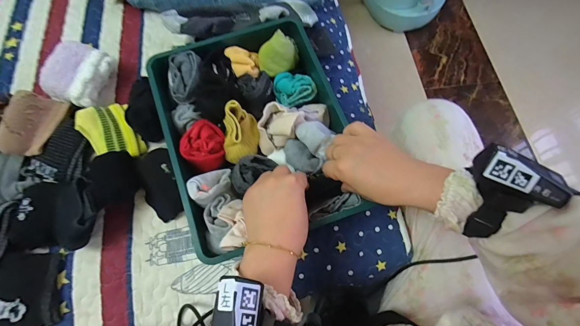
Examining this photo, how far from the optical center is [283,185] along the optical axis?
307 mm

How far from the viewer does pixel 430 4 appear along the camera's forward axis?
1001mm

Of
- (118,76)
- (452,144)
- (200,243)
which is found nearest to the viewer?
(200,243)

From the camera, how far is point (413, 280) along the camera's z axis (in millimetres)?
428

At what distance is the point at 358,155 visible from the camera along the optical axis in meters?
0.324

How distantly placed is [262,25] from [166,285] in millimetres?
403

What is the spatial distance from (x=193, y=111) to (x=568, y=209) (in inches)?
16.62

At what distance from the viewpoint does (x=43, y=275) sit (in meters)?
0.390

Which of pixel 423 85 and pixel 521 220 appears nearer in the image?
pixel 521 220

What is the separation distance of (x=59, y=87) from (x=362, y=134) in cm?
44.9

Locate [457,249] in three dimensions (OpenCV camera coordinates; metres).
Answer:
(0.227, 0.118, 0.399)

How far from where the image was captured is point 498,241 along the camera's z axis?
276 mm

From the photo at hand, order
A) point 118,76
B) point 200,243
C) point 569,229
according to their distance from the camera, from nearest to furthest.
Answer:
1. point 569,229
2. point 200,243
3. point 118,76

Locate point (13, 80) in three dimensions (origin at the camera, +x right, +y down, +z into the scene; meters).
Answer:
(-0.482, -0.144, 0.512)

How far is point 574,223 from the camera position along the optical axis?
0.807 ft

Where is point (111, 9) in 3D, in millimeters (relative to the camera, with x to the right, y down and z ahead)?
(-344, -295, 566)

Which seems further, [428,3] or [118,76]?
[428,3]

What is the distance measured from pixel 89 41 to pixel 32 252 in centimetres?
37.1

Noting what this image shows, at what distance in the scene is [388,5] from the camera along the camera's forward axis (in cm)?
106.9

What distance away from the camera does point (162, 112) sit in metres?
0.396

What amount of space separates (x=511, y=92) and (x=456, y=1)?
1475 millimetres

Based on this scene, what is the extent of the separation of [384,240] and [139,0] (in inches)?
23.39

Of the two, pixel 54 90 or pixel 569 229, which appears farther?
pixel 54 90
